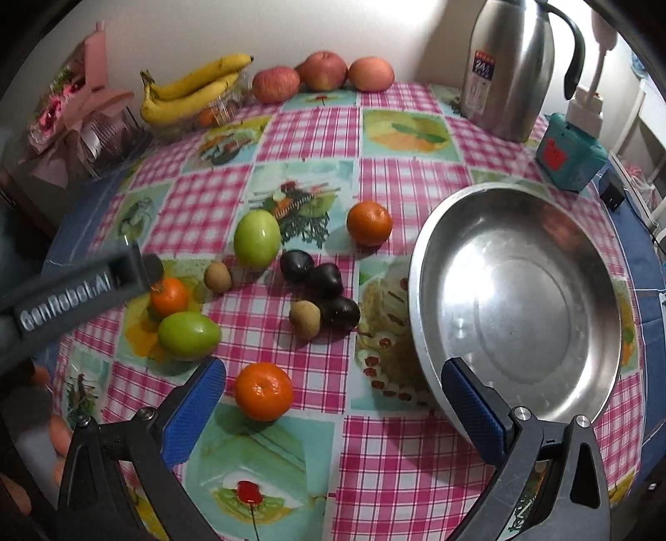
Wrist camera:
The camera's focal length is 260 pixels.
Operator: Need to know the nearer one: pixel (190, 187) or pixel (490, 297). Reply in plain English.
Robot: Pixel (490, 297) is nearer the lens.
Operator: For this image, determine the depth of pixel (406, 236). Reply in plain English.
Robot: 20.9 cm or so.
Operator: What's the depth to pixel (467, 202)? Reply in plain English.
Robot: Approximately 18.3 cm.
Operator: Okay, pixel (497, 378) versus pixel (368, 142): which one's closer to the camera? Reply in plain English.
Robot: I'd say pixel (497, 378).
Operator: Please determine how far apart pixel (497, 378) and pixel (186, 208) are. Reply in plain English.
Robot: Close to 35.1 cm.
Operator: From where this photo was taken, how far away is pixel (186, 208)? Reply in plain English.
Robot: It's about 25.5 cm away.
Operator: What is the direct line distance between pixel (406, 236) and pixel (190, 187)? Reply in plain English.
Robot: About 26.1 cm.
